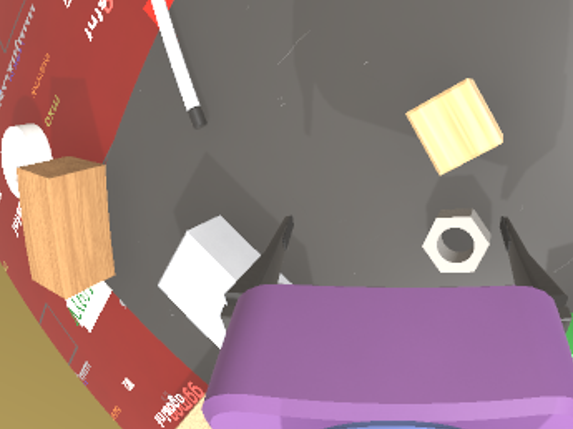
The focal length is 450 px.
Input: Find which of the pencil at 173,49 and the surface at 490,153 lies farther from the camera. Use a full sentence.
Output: Of the pair the pencil at 173,49 and the surface at 490,153, the one farther out is the pencil at 173,49.
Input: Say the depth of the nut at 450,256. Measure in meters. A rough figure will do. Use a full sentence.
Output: The depth of the nut at 450,256 is 0.19 m.
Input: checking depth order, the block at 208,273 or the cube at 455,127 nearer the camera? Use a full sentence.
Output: Of the block at 208,273 and the cube at 455,127, the lower depth value goes to the cube.
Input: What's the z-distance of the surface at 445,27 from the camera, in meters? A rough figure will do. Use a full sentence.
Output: Relative to the camera, the surface at 445,27 sits at a depth of 0.17 m.
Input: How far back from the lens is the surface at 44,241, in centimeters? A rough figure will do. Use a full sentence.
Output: The surface at 44,241 lies at roughly 28 cm from the camera.
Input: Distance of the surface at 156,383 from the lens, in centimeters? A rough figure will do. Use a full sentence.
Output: Relative to the camera, the surface at 156,383 sits at a depth of 34 cm.
